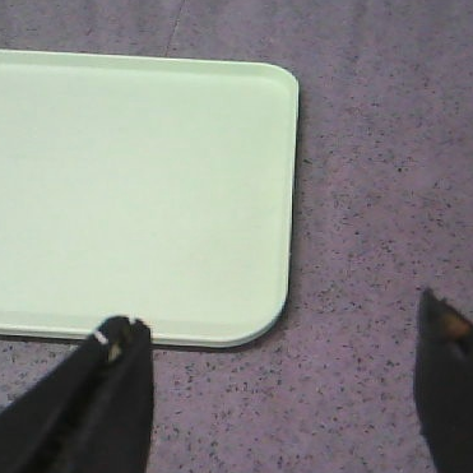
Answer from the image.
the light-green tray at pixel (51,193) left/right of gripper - Left
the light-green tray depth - 41 centimetres
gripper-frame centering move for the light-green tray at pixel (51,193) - 14 centimetres to the left, 8 centimetres down
